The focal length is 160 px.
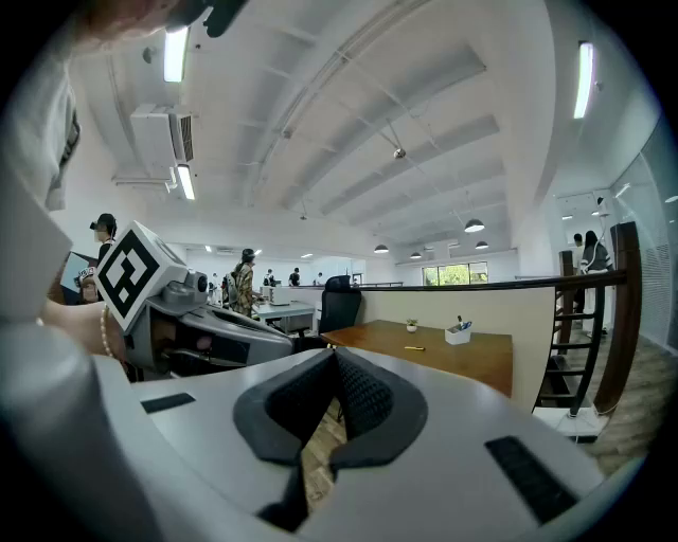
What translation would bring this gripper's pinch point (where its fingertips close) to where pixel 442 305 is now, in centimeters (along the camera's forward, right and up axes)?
(86.0, 72.3, -19.9)

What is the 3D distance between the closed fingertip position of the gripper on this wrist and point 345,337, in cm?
93.9

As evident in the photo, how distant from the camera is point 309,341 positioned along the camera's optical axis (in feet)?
4.485

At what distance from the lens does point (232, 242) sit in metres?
4.082

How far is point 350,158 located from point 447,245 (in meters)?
5.016

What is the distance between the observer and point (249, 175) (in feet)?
9.917

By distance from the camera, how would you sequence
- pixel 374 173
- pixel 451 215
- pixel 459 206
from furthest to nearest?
1. pixel 451 215
2. pixel 459 206
3. pixel 374 173

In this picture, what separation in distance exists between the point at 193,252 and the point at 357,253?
6241 millimetres

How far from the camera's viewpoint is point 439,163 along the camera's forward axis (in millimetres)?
2923

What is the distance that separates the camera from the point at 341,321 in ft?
4.977

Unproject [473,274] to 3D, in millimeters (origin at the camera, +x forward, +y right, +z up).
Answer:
(5036, 5167, -232)

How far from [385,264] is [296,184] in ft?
14.627

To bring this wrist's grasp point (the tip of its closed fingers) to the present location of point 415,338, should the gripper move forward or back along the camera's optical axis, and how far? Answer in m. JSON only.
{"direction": "forward", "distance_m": 0.728}

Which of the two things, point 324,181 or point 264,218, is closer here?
point 324,181

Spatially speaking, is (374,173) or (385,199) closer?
(374,173)

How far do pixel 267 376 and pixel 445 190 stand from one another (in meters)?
5.333

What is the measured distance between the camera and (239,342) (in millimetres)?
109

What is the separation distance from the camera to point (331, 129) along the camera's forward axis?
229.7 centimetres

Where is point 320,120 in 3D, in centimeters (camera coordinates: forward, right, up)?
(207.0, -28.1, 245.4)

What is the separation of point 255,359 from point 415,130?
376.2cm

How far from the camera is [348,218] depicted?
19.091ft

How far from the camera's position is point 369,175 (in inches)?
148.41

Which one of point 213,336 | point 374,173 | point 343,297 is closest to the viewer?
point 213,336

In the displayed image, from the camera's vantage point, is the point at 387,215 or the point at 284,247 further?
the point at 387,215

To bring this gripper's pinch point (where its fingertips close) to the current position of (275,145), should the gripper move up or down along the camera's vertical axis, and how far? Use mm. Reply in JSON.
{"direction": "up", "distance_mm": 2130}

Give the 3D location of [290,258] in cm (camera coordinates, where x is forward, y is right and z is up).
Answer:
(560.7, -167.7, 35.3)

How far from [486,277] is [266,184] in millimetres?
7762
